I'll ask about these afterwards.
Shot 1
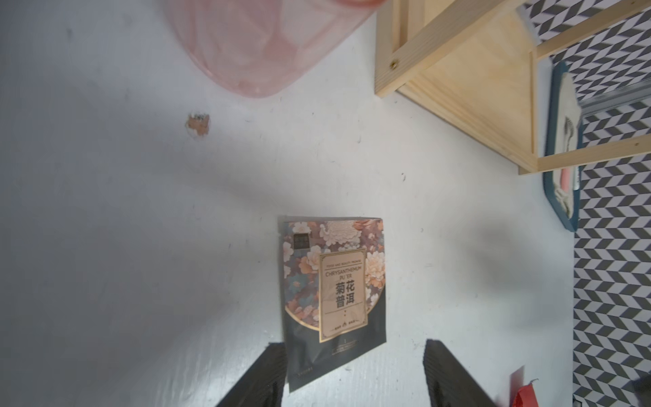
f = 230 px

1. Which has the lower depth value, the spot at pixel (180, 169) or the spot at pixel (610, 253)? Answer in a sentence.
It looks like the spot at pixel (180, 169) is nearer.
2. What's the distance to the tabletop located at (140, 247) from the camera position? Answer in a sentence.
It's about 9.5 cm away.
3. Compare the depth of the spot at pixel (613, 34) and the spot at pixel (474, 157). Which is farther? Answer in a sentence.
The spot at pixel (613, 34) is farther.
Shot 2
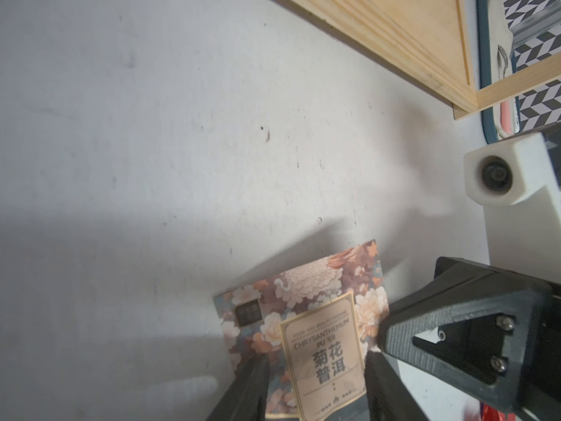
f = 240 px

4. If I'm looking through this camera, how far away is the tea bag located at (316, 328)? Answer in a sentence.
The depth is 10.7 cm.
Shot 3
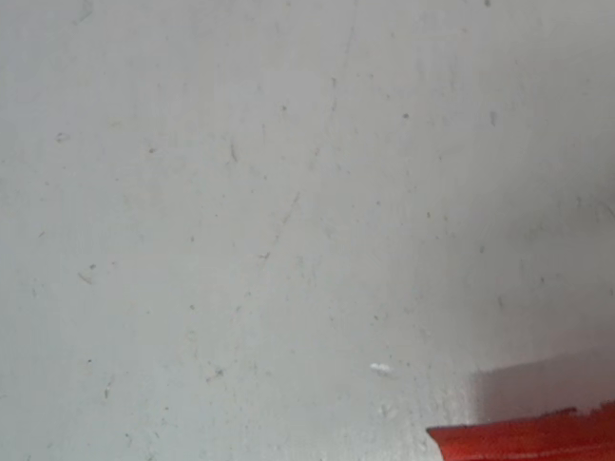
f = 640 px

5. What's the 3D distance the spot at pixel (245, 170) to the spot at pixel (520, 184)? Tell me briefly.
Around 7.4 cm, point to point.
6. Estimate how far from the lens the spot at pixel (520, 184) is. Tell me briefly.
Maybe 13.7 cm.
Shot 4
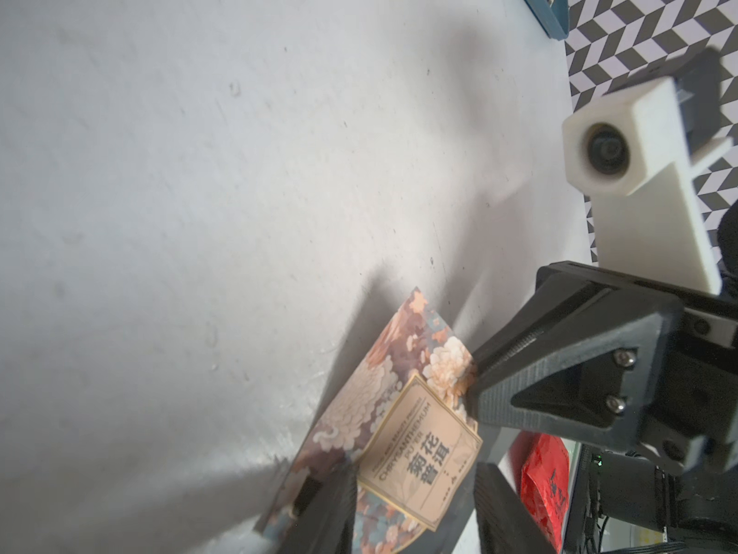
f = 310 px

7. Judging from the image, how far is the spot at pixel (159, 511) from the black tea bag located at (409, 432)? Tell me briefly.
Roughly 7.0 cm in a straight line.
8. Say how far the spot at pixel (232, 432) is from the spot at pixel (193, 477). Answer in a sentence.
That's roughly 1.0 cm.
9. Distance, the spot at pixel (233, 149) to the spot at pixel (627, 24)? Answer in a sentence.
My estimate is 57.5 cm.
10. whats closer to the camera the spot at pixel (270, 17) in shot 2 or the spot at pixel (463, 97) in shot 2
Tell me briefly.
Looks like the spot at pixel (270, 17) in shot 2.
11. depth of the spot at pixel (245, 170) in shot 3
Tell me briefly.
Approximately 17.5 cm.
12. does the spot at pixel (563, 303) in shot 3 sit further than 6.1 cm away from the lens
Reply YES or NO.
YES
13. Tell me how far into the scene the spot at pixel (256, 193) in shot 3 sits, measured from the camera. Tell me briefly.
Somewhere near 17.4 cm.
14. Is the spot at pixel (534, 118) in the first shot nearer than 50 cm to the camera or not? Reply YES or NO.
YES
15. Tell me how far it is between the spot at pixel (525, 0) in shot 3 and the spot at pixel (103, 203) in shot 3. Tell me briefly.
Somewhere around 13.4 cm.
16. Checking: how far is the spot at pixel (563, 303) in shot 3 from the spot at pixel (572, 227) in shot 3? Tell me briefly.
Roughly 1.6 cm in a straight line.
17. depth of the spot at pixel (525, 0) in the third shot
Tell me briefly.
13.3 cm from the camera.
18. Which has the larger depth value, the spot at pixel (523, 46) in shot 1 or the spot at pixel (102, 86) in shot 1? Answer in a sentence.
I think the spot at pixel (523, 46) in shot 1.
